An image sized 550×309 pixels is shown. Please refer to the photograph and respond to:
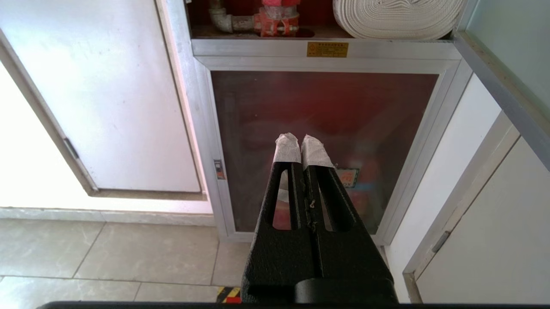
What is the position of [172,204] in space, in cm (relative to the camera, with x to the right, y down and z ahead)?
(-49.6, 24.1, 132.6)

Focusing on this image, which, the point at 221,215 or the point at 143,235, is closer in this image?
the point at 221,215

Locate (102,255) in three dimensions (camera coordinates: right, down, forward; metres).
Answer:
(-0.804, 0.472, 1.267)

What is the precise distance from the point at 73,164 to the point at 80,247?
412 mm

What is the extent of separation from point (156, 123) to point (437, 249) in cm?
107.7

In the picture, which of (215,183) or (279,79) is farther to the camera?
(215,183)

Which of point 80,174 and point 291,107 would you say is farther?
point 80,174

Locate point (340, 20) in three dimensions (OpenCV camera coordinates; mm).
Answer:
(147, -309, 638)

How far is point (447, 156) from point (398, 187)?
0.679 feet

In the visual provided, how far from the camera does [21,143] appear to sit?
1.12 meters

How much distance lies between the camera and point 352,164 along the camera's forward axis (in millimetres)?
873

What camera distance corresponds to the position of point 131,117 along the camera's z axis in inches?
41.19

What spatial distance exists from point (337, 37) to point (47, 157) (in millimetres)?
1258

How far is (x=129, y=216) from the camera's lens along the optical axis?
54.54 inches

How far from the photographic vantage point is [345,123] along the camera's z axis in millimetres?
775

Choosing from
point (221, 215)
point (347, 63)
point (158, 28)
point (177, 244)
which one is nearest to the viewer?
point (347, 63)

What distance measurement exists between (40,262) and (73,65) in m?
0.93

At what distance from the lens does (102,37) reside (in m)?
0.86

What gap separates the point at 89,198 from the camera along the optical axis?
52.03 inches

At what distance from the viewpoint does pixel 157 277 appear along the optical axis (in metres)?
1.19

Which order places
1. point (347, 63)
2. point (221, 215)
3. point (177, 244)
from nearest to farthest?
1. point (347, 63)
2. point (221, 215)
3. point (177, 244)

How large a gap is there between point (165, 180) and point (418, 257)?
3.533ft

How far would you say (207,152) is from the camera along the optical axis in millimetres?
854
